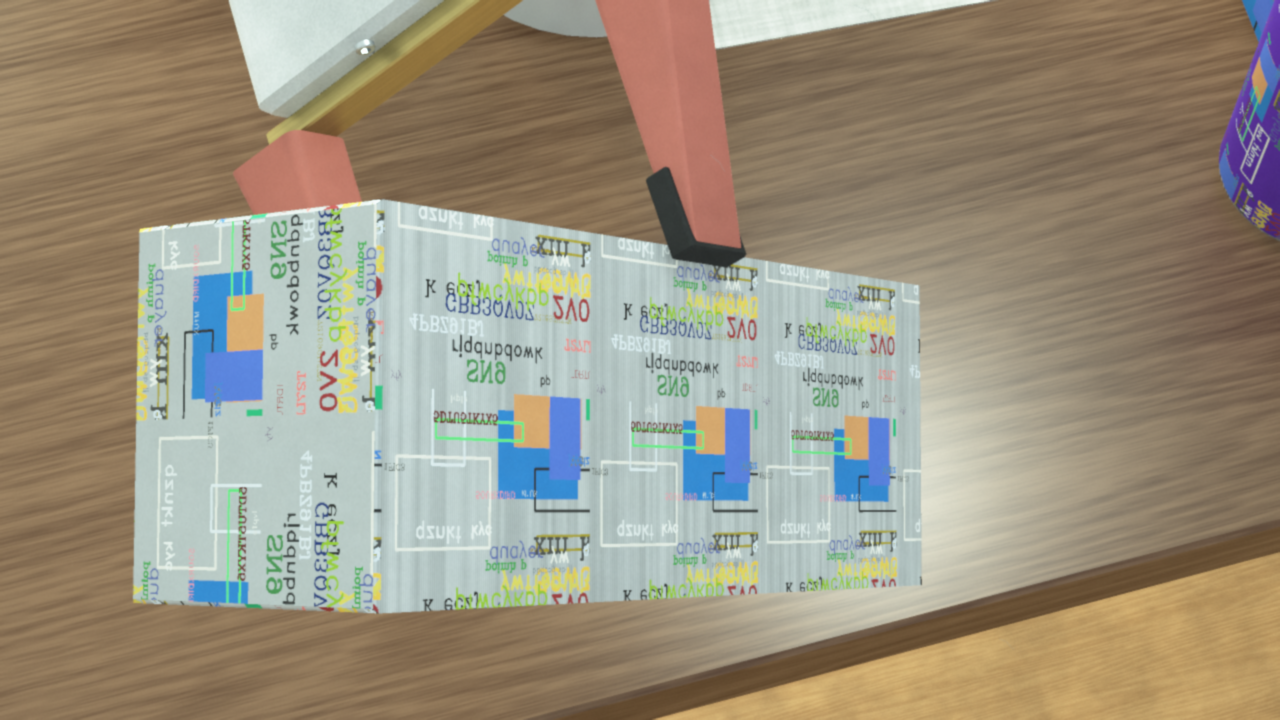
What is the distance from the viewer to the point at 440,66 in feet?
2.84

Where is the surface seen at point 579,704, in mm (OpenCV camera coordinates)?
(-20, 116, 729)

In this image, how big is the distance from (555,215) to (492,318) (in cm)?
41.4

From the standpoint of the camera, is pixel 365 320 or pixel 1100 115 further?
pixel 1100 115

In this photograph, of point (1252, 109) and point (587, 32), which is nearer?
point (1252, 109)

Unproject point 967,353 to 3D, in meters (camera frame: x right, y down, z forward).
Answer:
(0.121, -0.002, 0.796)

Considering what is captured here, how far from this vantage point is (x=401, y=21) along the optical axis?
1.695ft

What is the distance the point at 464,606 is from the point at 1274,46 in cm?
45.9

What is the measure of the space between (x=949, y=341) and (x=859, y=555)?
0.29m

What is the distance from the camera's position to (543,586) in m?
0.43

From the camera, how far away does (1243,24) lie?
0.87 m

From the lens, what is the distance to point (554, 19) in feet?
2.82

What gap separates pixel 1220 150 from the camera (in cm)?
83.2

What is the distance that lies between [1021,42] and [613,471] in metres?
0.48

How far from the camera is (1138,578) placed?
0.77 meters

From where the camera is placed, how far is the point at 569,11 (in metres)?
0.85

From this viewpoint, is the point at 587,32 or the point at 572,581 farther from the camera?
the point at 587,32

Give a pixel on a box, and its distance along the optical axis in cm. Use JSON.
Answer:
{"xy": [510, 417], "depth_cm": 42.1}
